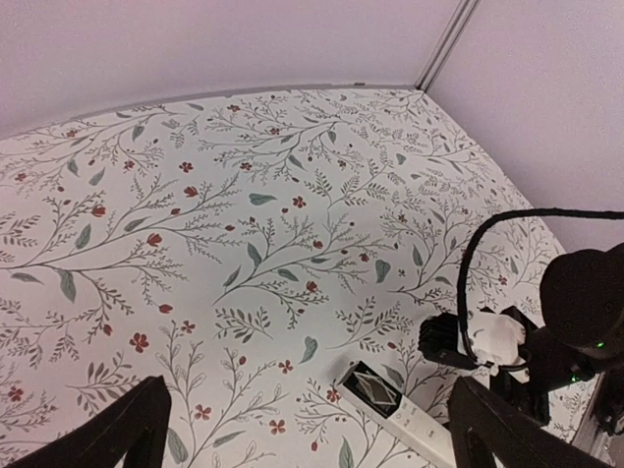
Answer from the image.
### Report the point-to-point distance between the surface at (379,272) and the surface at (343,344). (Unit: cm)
10.0 cm.

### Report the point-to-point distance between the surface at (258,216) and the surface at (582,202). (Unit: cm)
65.1 cm.

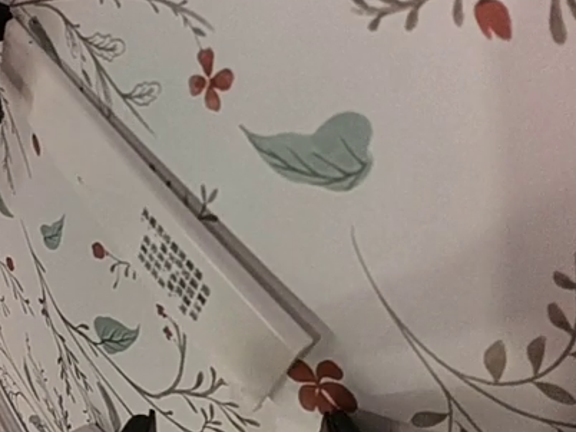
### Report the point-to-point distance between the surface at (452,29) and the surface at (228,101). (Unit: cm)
4.7 cm.

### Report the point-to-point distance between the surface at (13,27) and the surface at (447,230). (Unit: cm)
16.1 cm.

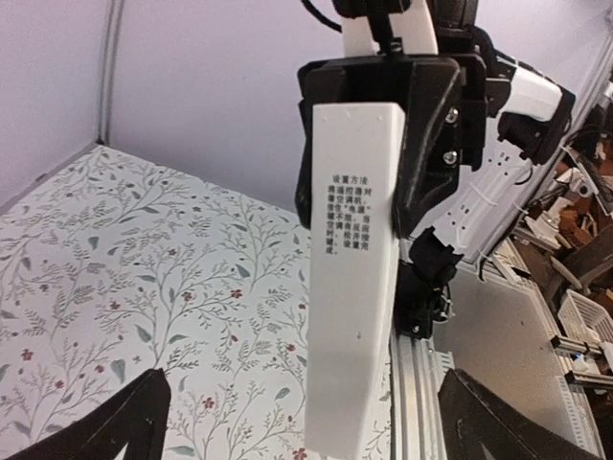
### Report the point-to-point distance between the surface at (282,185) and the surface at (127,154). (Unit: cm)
36.8 cm.

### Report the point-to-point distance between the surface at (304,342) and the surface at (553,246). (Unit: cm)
125.2 cm.

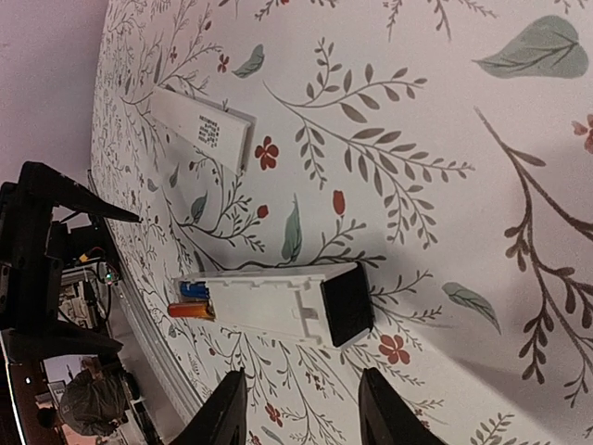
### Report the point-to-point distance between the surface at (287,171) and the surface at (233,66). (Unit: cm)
7.3 cm.

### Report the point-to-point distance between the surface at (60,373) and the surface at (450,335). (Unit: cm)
399.4 cm.

